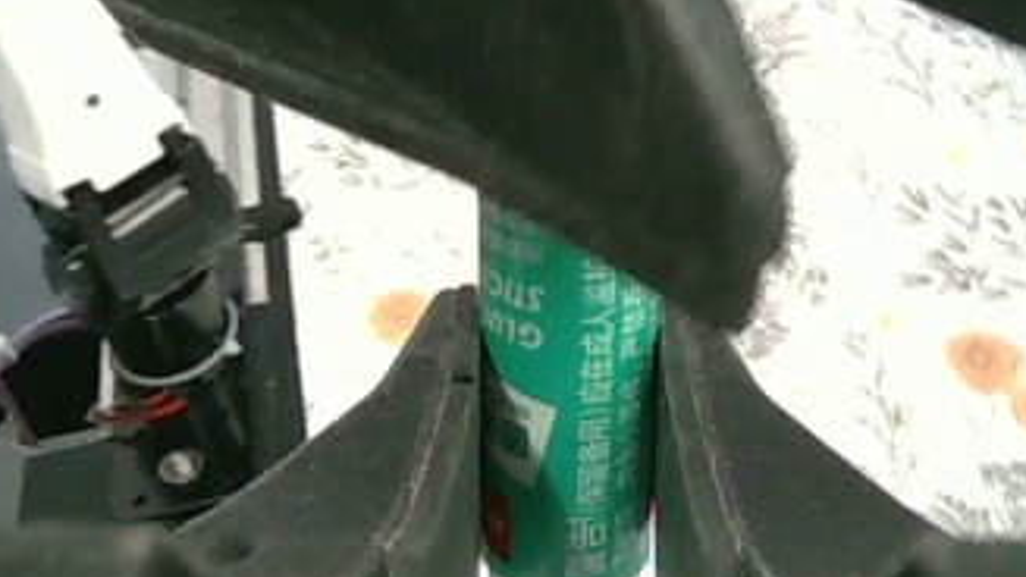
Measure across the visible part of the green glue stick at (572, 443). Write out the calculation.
True span ≈ 1.3 cm
Opposite edges: (481, 443), (651, 443)
Apparent span = 651 - 481 = 170 px
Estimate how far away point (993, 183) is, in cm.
71.7
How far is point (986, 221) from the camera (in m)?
0.69
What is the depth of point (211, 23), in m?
0.12
